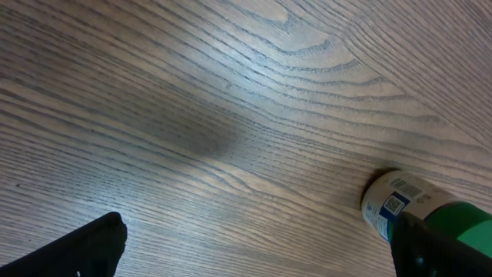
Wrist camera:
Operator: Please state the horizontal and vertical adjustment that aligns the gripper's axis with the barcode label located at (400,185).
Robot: Right by 0.137 m and down by 0.061 m
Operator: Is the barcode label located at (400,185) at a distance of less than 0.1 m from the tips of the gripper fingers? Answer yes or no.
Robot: No
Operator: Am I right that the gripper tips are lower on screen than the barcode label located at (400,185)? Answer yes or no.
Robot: Yes
